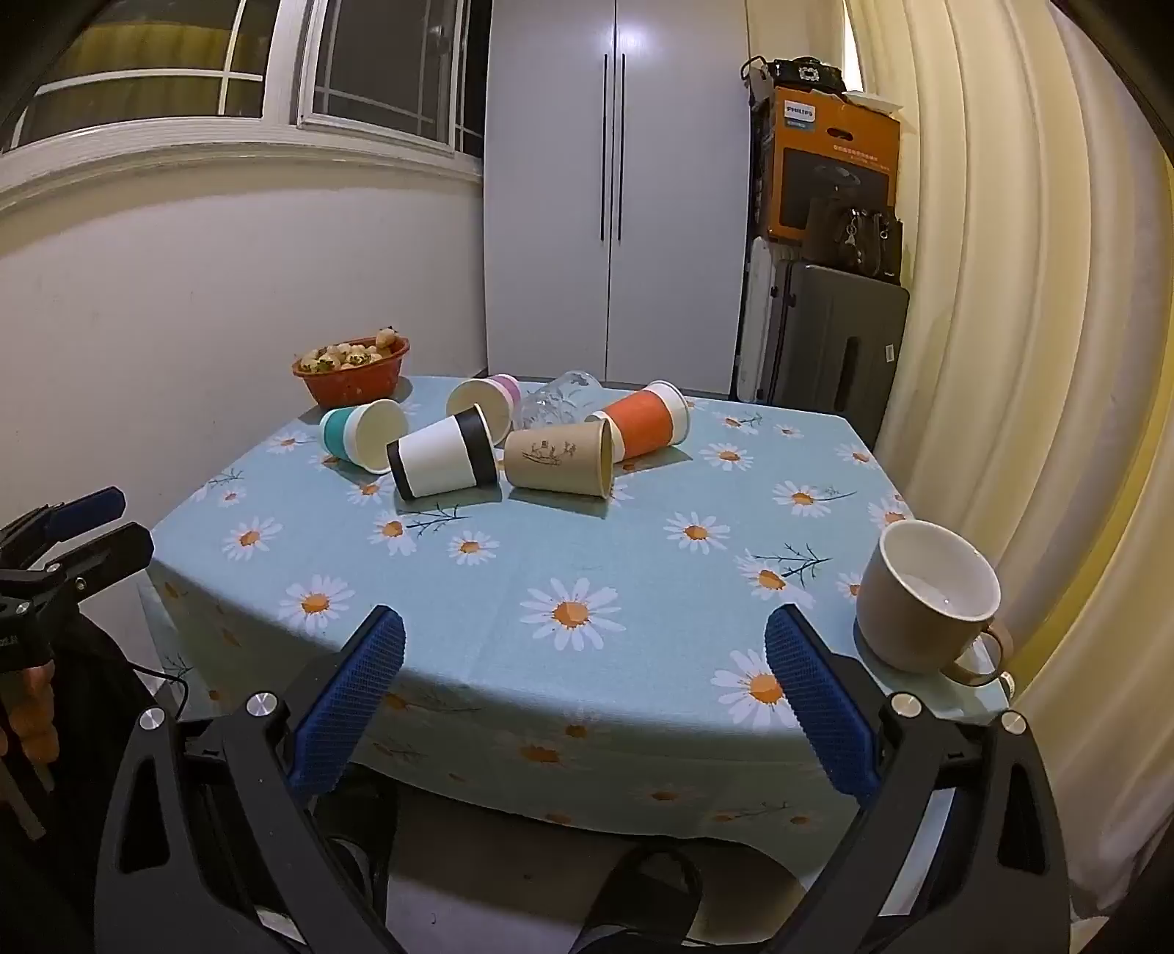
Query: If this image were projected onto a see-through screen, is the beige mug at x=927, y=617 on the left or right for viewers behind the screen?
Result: left
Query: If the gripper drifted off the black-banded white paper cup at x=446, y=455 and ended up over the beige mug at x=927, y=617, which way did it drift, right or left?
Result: right
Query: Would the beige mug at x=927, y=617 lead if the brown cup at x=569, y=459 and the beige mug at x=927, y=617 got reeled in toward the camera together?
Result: yes
